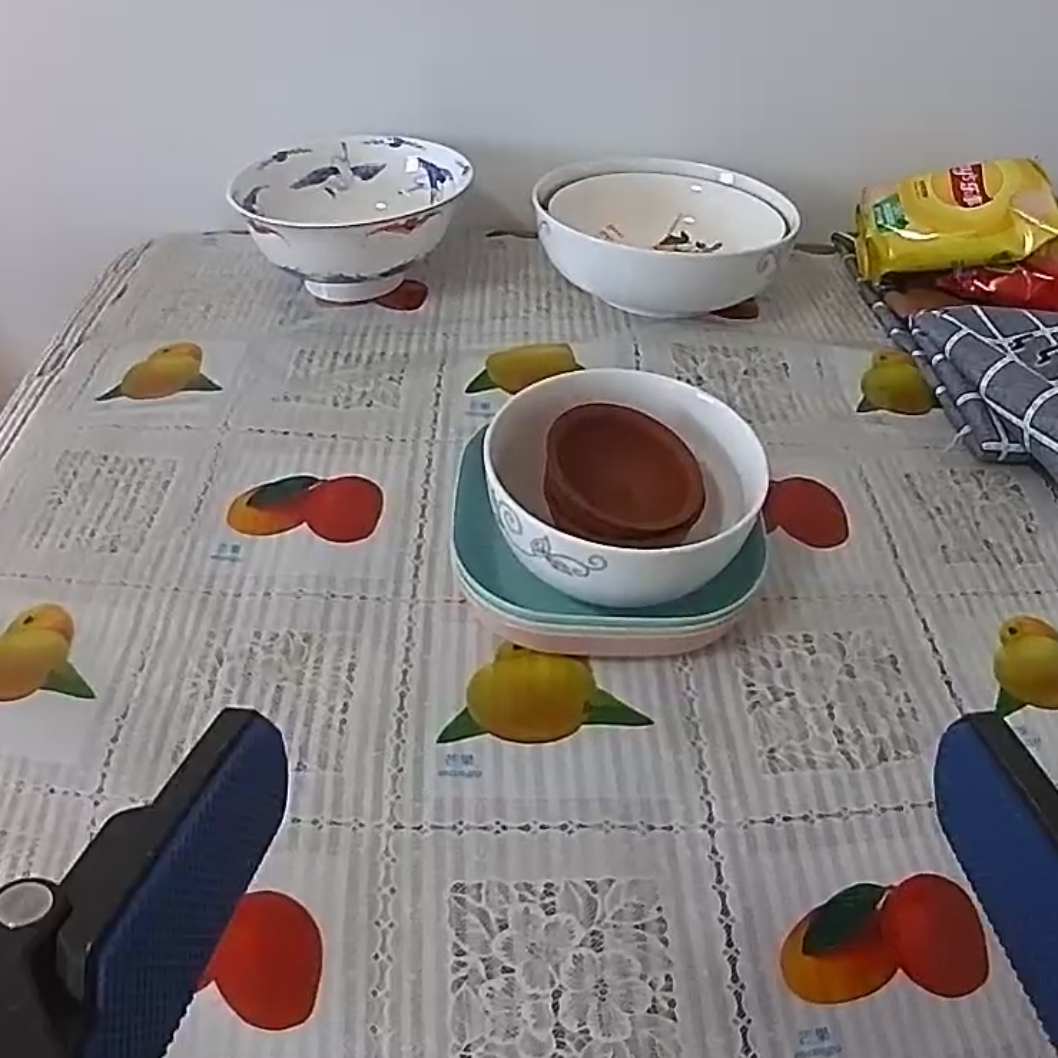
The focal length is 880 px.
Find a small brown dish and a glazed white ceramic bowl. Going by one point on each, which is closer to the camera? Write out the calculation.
Small brown dish: pixel (622, 476), depth ≈ 38.6 cm
Glazed white ceramic bowl: pixel (597, 573), depth ≈ 34.3 cm
Depths: 34.3 < 38.6
Closer to the camera: glazed white ceramic bowl
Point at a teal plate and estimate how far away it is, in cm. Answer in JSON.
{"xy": [486, 567], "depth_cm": 36.4}
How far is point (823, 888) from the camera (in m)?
0.302
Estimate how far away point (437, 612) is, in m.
0.397
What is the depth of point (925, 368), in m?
0.578
